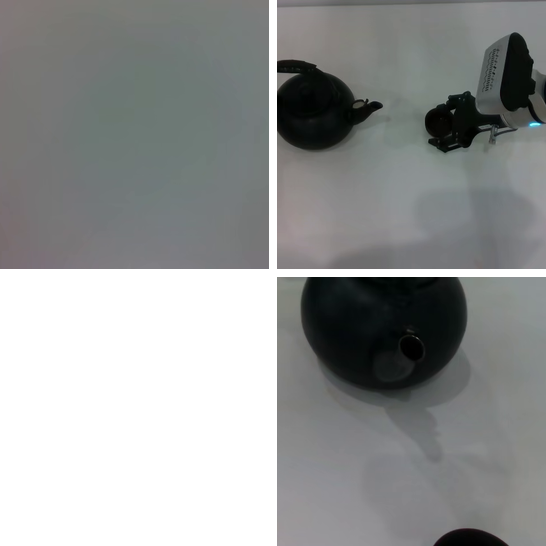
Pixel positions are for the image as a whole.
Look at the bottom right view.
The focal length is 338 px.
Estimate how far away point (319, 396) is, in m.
0.272
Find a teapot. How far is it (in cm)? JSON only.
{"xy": [358, 327], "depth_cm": 22.6}
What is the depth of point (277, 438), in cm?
24.0
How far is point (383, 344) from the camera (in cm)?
21.6
